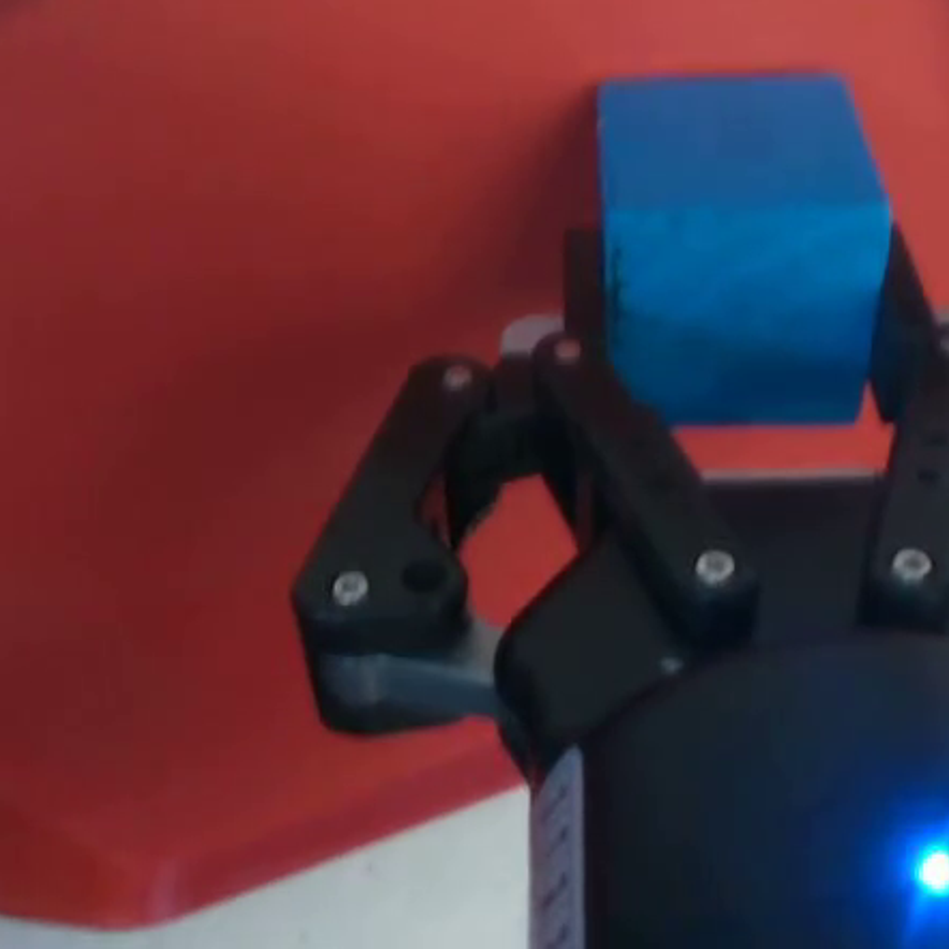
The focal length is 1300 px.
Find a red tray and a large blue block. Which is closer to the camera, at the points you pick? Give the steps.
Red tray: at (245, 303), depth ≈ 28.5 cm
Large blue block: at (735, 243), depth ≈ 20.6 cm
Compare the depths: 20.6 < 28.5
Closer to the camera: large blue block
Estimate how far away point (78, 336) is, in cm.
28.8
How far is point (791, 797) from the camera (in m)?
0.110
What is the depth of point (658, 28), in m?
0.250
